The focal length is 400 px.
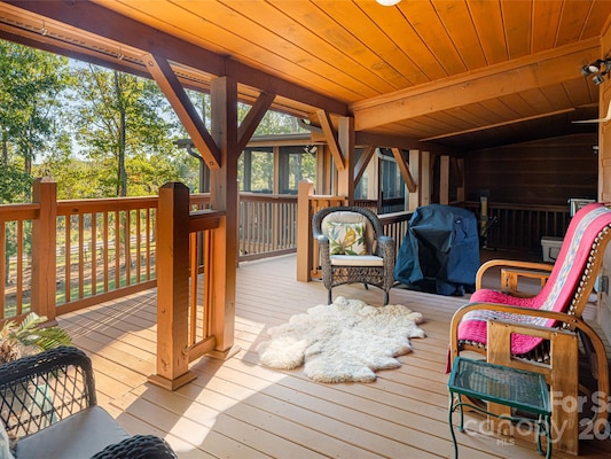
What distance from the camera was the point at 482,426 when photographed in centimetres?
208

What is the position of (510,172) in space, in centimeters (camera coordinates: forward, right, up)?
(882, 446, 123)

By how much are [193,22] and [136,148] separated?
29.8 feet

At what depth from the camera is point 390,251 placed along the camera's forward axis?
4.11m

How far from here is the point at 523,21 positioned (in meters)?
2.80

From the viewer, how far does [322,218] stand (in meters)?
4.70

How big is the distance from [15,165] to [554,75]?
9.50 metres

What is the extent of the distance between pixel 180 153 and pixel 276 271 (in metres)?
7.38

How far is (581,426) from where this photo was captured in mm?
2060

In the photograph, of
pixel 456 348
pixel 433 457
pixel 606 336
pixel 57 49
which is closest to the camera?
pixel 433 457

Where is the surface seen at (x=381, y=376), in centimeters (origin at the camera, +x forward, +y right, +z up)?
(261, 49, -95)

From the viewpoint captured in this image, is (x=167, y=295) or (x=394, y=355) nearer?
(x=167, y=295)

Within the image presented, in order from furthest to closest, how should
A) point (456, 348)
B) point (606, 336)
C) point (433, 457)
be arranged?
point (606, 336)
point (456, 348)
point (433, 457)

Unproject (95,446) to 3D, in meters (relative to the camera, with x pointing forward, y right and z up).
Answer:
(1.22, -0.64, -0.66)

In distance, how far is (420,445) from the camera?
1.91m

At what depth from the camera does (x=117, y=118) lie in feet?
34.3

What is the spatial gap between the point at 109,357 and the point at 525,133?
762cm

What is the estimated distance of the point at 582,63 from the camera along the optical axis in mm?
3508

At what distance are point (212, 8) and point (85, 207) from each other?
94.6 inches

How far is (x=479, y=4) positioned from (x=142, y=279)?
17.0 feet

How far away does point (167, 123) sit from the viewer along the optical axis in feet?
37.7

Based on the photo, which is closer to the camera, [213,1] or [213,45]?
[213,1]

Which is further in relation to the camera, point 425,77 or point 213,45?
point 425,77
